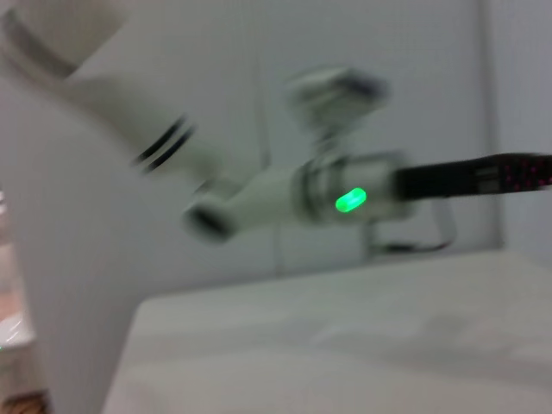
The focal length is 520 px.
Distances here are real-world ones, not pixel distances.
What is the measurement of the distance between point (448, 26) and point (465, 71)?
7.1cm

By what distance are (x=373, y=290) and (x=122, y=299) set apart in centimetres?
38.1

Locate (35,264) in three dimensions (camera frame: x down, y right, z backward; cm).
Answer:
(8.2, -36.0, -77.2)

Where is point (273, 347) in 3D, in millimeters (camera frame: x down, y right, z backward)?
(148, -8, -558)

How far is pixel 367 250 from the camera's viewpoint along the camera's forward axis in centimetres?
84.5

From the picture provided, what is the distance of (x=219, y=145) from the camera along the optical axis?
30.30 inches

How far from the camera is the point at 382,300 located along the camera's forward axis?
66.9 centimetres

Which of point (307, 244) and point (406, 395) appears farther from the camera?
point (307, 244)

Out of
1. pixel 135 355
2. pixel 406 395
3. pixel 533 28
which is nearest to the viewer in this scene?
pixel 406 395

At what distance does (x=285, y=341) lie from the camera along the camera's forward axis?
0.57 m

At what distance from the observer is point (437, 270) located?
77.5 centimetres

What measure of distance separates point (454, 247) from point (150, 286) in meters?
0.49

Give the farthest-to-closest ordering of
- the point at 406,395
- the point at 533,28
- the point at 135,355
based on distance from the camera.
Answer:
the point at 533,28
the point at 135,355
the point at 406,395

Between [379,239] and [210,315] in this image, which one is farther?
[379,239]

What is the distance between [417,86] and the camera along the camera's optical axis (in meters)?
0.80

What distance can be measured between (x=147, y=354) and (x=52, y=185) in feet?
1.05

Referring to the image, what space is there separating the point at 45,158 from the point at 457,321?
0.58m

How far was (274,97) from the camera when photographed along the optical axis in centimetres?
76.6

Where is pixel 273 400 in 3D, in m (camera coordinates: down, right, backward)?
(0.166, -0.007, -0.453)

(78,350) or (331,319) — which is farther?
(78,350)

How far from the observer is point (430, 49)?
78.5 centimetres

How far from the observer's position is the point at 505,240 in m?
0.87

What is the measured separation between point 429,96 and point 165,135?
1.541 ft
